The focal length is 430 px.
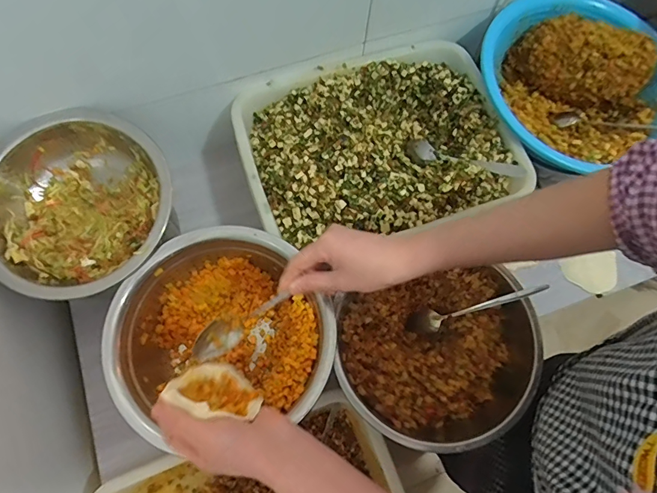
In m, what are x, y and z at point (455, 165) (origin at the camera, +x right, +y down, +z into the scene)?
(0.186, -0.119, 0.629)

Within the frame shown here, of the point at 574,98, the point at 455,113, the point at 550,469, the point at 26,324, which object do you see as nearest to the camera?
the point at 550,469

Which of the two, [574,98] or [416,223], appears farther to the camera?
[574,98]

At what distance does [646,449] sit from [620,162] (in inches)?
9.60

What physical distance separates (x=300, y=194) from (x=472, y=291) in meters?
0.278

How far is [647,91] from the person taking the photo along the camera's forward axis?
2.381 ft

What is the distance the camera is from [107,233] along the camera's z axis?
569mm

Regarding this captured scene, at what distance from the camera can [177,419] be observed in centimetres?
40.2

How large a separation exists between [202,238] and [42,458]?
32.6 cm

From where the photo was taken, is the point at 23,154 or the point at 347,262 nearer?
the point at 347,262

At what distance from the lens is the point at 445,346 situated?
60.6cm

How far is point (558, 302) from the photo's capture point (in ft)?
2.361

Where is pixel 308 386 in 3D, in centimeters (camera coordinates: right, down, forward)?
(-2.4, 16.4, 50.2)

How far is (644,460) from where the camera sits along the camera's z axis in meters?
0.273

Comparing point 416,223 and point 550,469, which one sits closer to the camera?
point 550,469

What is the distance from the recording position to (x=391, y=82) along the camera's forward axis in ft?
2.314

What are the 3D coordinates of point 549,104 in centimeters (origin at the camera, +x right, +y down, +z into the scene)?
(39.2, -25.2, 76.2)

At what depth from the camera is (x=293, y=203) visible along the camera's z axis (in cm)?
58.8

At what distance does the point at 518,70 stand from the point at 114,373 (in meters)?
0.786

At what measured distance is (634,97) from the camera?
738 mm

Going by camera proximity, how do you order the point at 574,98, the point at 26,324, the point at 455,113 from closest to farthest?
the point at 26,324
the point at 455,113
the point at 574,98

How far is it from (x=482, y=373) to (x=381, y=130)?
0.374 meters

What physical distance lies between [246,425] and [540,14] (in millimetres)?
781
